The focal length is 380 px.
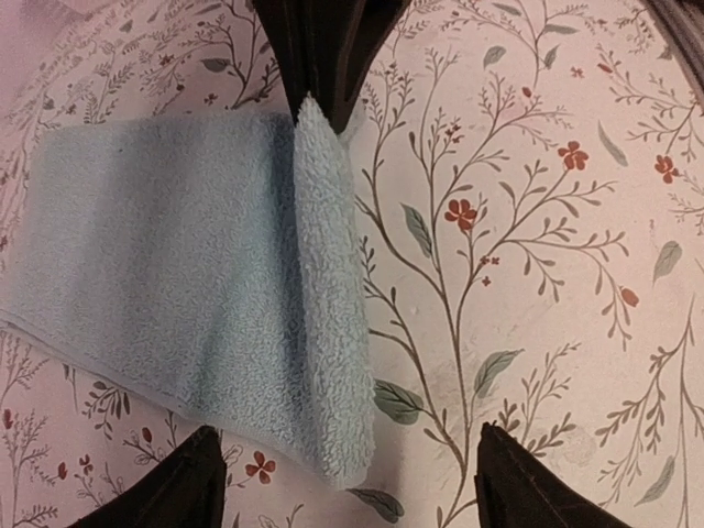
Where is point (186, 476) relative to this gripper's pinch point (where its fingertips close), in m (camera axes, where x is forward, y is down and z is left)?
(-0.023, -0.002, 0.038)

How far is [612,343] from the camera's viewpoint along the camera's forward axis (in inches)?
5.34

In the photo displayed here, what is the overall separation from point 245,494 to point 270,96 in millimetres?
220

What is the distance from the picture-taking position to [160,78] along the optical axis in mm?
249

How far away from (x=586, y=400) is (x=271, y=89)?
0.24 meters

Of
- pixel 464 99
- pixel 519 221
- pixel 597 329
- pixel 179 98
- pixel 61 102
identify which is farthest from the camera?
pixel 61 102

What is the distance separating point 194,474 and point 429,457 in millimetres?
97

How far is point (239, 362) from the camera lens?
151 millimetres

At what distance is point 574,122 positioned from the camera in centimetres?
17.5

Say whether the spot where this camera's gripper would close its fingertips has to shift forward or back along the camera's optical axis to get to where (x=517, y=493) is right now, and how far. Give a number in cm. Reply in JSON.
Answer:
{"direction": "back", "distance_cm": 2.6}

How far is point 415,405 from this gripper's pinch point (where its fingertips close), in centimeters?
5.8

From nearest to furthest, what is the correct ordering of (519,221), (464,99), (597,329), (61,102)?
(597,329) < (519,221) < (464,99) < (61,102)

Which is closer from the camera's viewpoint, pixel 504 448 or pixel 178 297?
pixel 504 448

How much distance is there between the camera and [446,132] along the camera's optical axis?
0.606 feet

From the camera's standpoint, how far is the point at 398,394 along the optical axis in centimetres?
14.7

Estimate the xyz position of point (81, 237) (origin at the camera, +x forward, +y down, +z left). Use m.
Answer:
(0.199, -0.014, 0.171)

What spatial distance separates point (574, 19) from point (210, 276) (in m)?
0.30

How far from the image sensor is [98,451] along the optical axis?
158 millimetres

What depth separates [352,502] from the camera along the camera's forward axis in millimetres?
134

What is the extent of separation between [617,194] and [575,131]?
4.2cm

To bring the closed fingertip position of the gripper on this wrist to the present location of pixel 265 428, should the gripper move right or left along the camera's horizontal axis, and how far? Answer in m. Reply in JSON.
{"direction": "left", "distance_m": 0.034}

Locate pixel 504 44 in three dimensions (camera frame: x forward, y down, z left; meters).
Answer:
(0.202, -0.138, -0.101)

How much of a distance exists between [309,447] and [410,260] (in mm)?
91

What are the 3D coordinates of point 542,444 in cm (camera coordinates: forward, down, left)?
(12.8, 7.7, -8.1)

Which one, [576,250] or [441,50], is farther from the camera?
[441,50]

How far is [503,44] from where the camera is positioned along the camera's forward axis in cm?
20.2

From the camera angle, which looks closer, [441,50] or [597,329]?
[597,329]
